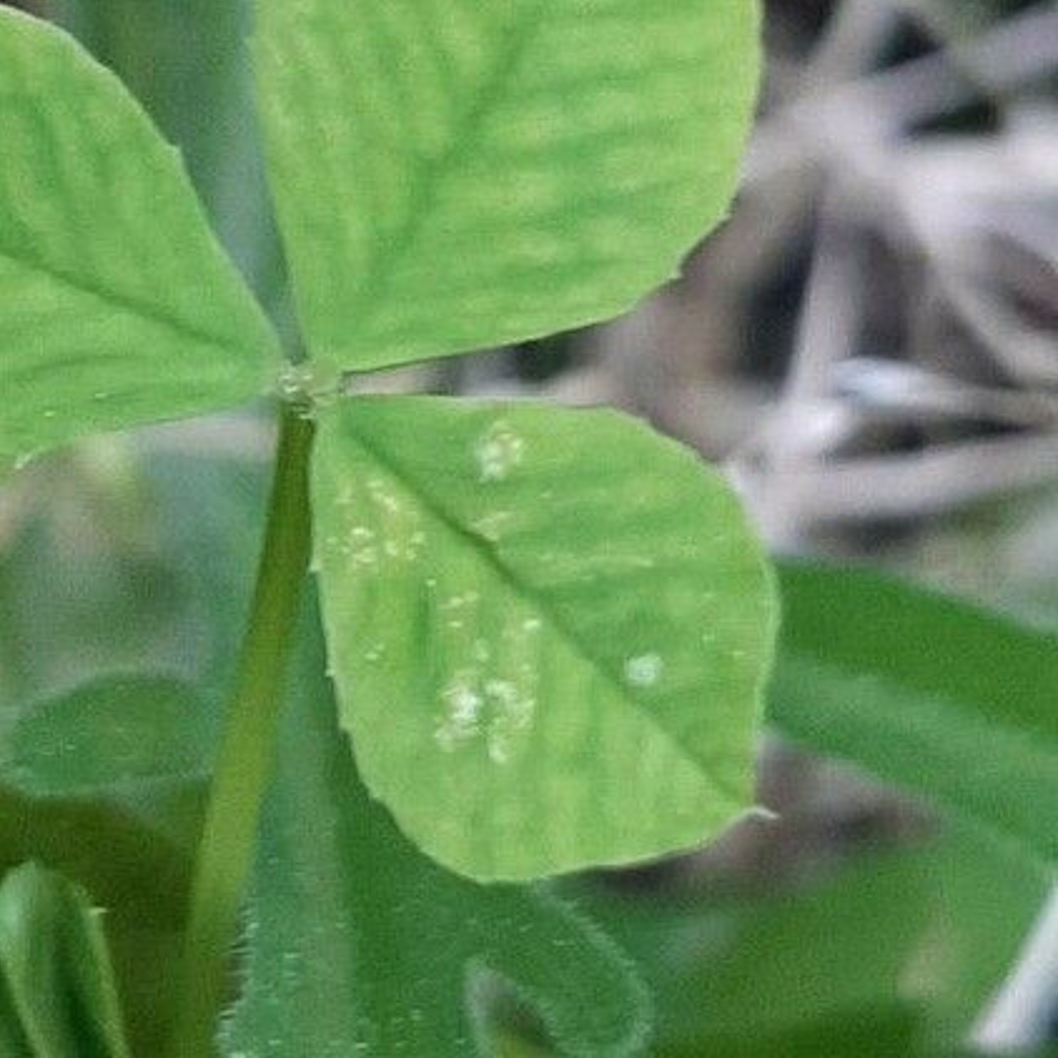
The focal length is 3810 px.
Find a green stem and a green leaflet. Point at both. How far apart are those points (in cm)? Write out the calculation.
Green stem: pixel (246, 750), depth ≈ 8.7 cm
Green leaflet: pixel (507, 73), depth ≈ 8.4 cm
Gap across the image ≈ 1.6 cm
Depth gap = 8.7 - 8.4 = 0.3 cm
Distance = sqrt(gap across the image^2 + depth gap^2) = sqrt(1.6^2 + 0.3^2) = 1.6 cm
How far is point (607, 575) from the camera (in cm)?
8.3
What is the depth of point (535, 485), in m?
0.085
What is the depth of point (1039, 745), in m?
0.115
